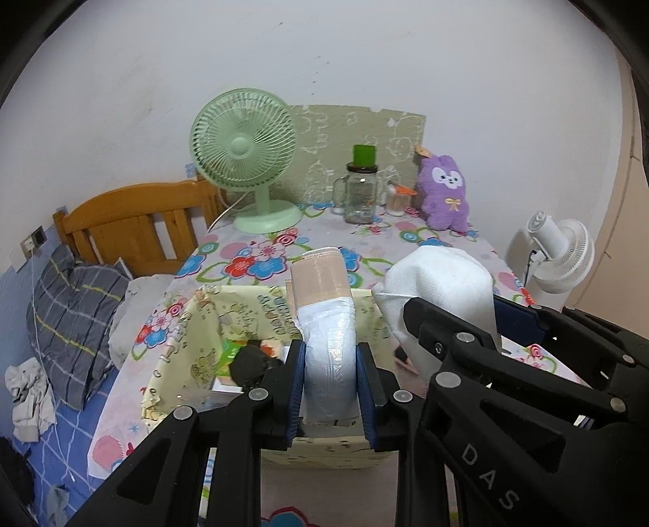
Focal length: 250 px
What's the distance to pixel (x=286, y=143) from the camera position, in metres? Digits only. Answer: 0.408
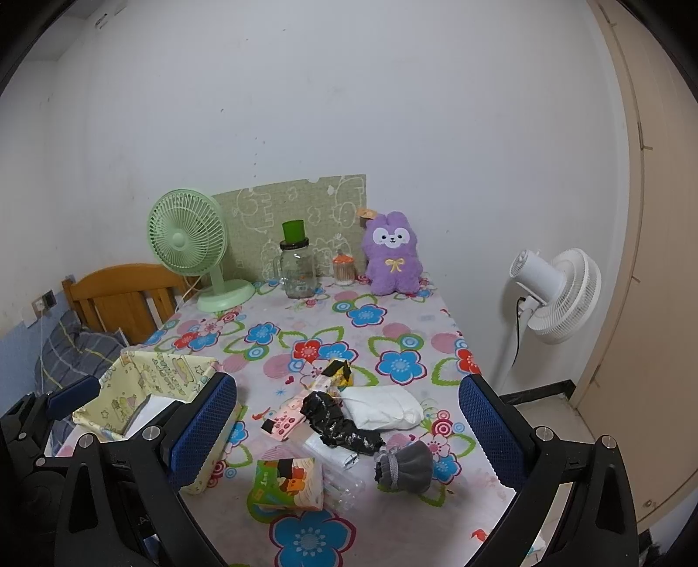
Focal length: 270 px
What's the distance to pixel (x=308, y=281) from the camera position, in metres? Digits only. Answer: 0.650
